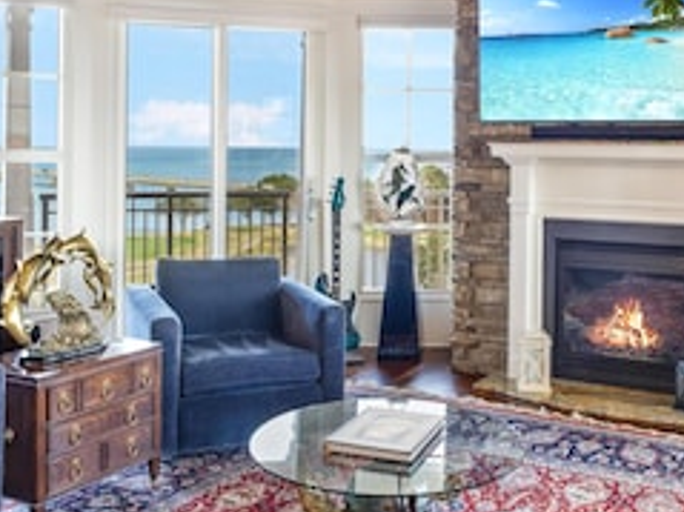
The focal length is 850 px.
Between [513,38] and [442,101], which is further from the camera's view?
[442,101]

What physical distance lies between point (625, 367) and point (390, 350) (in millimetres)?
1500

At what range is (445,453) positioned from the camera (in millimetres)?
2499

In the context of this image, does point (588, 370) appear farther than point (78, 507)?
Yes

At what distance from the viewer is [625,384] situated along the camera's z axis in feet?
15.0

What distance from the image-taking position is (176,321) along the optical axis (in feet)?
11.9

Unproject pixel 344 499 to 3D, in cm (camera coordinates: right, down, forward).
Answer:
(2, 65, 240)

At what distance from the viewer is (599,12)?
4324 millimetres

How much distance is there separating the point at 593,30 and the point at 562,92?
380 mm

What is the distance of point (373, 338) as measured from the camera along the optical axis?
5.66 metres

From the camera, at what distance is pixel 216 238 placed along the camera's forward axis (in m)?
5.37

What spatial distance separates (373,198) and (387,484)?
337 cm

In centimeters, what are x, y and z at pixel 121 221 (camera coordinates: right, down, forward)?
(-127, -22, 514)

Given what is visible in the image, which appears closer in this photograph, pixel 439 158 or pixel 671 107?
pixel 671 107

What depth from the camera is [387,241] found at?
5.54 metres

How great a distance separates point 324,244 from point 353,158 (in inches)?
22.8

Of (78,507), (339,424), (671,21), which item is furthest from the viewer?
(671,21)

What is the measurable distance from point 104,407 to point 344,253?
8.28ft

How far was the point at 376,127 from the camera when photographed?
18.0ft

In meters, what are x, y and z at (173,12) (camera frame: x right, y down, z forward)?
(-1.00, -1.47, 5.07)

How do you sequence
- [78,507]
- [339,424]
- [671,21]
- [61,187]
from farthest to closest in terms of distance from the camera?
[61,187], [671,21], [78,507], [339,424]

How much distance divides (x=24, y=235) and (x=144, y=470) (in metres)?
1.77

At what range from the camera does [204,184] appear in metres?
5.35
